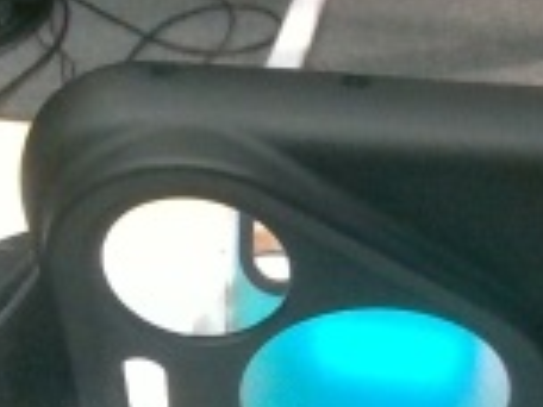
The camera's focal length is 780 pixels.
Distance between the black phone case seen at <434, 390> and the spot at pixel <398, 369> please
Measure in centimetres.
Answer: 0.5 centimeters
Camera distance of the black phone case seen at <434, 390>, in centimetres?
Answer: 8.4 centimeters
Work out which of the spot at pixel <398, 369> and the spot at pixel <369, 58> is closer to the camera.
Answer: the spot at pixel <398, 369>
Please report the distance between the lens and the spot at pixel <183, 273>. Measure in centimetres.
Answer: 32.7 centimeters
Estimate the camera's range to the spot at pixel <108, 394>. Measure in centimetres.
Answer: 8.6 centimeters
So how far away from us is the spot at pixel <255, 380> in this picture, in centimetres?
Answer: 8.4 centimeters
